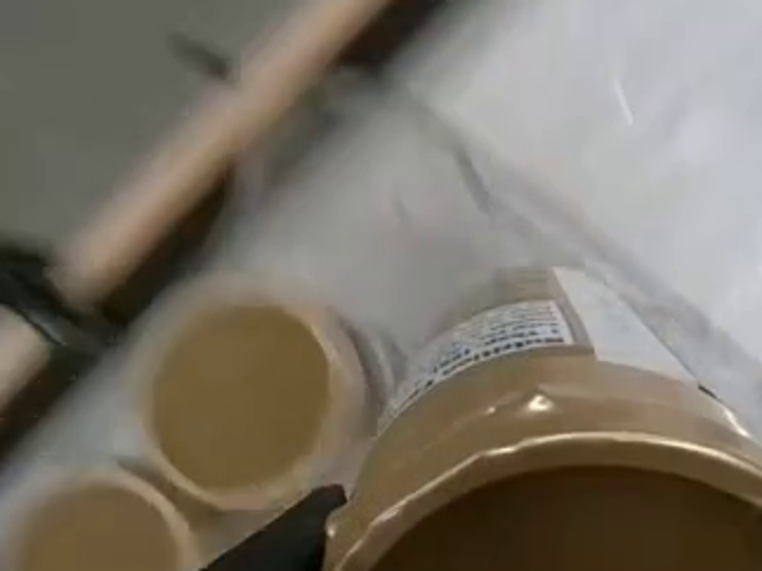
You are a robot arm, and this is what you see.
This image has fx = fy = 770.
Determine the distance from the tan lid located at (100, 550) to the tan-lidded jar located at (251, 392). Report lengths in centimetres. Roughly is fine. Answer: Best guess: 6 cm.
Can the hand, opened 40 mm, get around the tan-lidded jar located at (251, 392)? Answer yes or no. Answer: No
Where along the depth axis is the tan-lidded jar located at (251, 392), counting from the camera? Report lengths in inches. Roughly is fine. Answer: That's 8 in.
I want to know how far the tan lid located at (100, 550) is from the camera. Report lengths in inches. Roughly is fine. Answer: Around 8 in.
